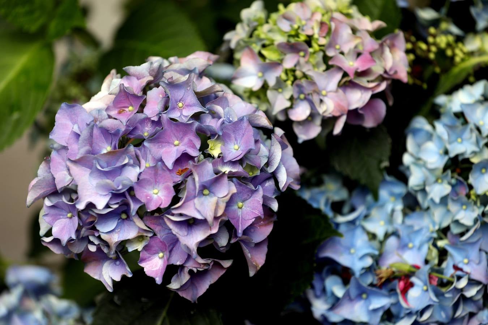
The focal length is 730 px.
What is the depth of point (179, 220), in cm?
41.4
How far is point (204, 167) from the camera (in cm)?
41.7
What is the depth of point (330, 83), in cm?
49.8
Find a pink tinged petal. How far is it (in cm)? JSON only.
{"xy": [154, 259], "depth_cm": 43.2}
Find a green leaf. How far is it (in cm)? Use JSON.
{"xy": [362, 155], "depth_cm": 53.2}
